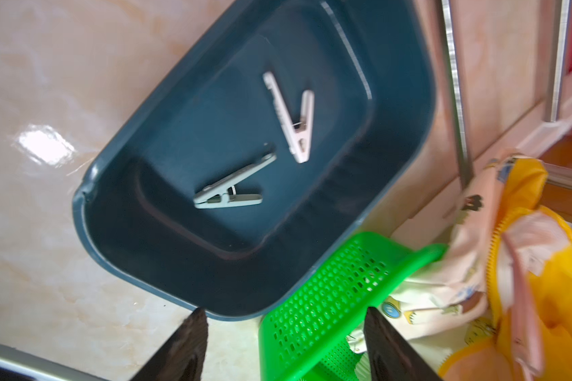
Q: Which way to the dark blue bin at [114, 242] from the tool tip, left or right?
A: left
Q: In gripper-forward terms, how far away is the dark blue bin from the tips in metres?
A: 0.052
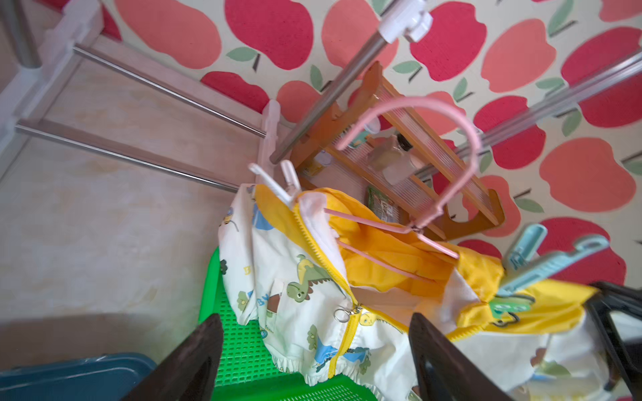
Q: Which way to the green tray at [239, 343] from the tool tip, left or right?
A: left
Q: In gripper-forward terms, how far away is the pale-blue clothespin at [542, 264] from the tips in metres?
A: 0.051
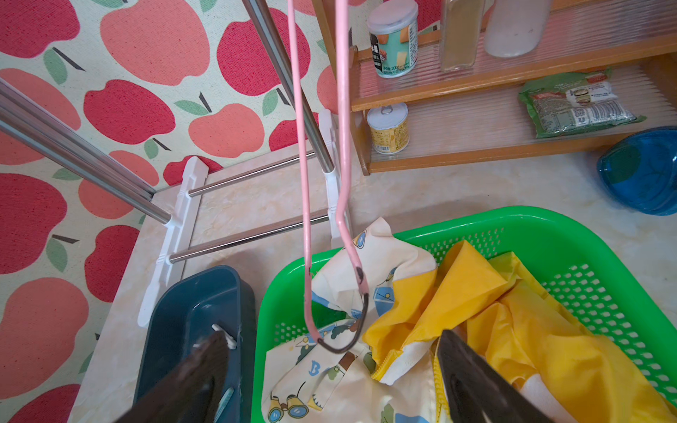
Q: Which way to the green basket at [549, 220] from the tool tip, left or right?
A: right
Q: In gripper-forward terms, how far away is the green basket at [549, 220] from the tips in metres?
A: 0.156
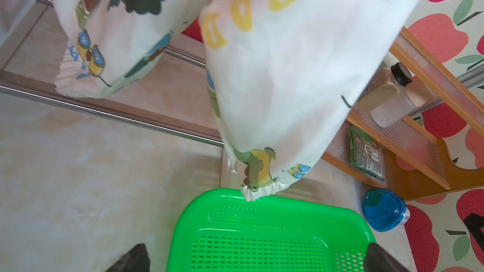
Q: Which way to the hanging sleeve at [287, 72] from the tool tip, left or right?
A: right
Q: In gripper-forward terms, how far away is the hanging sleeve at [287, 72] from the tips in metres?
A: 0.034
